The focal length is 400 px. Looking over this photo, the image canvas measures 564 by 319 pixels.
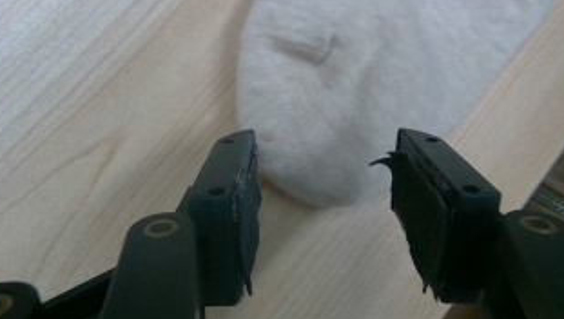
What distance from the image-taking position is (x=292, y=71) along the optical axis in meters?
0.124

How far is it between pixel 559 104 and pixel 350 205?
0.305 feet

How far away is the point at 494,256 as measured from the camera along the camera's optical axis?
0.074m

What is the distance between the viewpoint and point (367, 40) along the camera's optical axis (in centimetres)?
12.9

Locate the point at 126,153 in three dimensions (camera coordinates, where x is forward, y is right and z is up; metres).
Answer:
(0.115, -0.044, 0.002)

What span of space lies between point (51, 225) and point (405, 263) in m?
0.111

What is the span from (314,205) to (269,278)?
27 millimetres

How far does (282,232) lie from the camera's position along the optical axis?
0.412ft

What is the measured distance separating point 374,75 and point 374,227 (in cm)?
5.1

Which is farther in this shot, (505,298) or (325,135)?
(325,135)

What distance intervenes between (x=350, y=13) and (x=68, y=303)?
0.110 metres

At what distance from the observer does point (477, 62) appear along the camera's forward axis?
138mm

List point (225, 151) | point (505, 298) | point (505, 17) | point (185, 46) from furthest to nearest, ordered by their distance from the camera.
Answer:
point (505, 17) > point (185, 46) > point (225, 151) > point (505, 298)

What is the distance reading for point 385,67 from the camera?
5.13 inches

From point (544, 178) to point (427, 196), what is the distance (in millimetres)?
134

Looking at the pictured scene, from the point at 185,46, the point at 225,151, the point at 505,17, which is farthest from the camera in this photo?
the point at 505,17

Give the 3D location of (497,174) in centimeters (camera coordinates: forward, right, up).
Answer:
(14.2, 8.0, -0.6)

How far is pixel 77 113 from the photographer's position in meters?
0.111

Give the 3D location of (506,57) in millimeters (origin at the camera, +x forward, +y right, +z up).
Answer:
(140, 82, 37)

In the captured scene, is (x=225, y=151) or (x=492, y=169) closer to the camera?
(x=225, y=151)

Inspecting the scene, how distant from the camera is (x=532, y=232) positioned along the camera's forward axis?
0.068 meters

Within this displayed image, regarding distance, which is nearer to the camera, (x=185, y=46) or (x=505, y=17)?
(x=185, y=46)

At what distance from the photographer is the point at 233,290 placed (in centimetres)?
8.1
